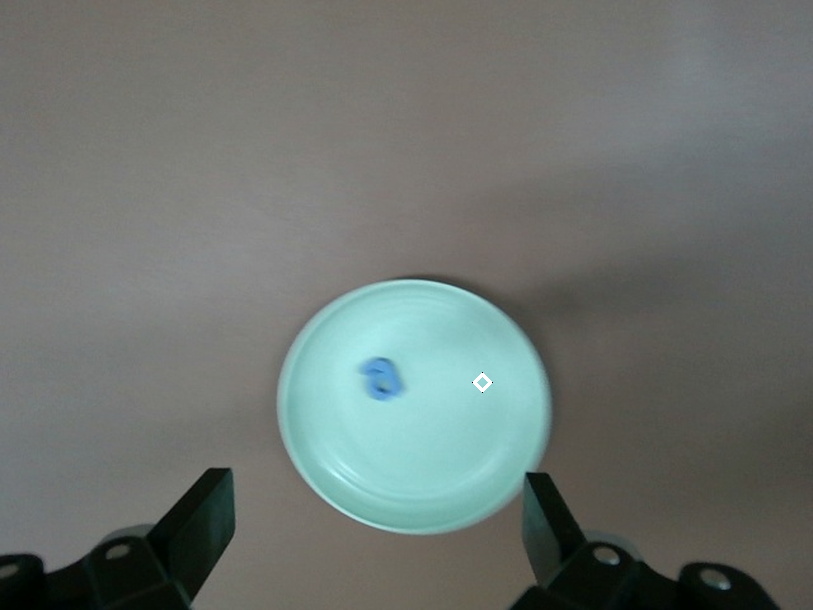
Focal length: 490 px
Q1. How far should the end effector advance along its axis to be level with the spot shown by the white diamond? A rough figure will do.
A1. 9 in

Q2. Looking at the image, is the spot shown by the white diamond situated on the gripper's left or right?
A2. right

